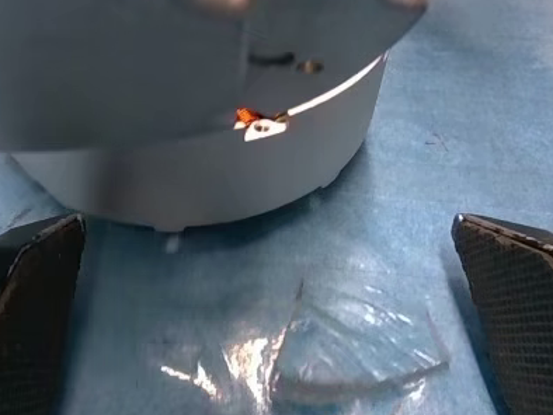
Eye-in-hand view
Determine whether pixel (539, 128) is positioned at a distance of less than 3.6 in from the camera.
no

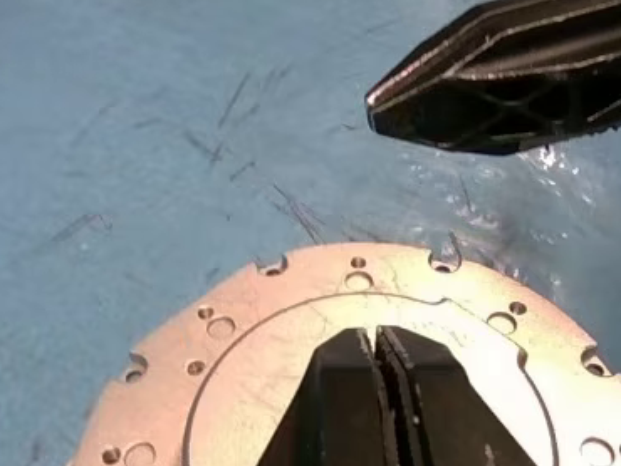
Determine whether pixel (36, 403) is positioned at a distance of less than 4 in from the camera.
no

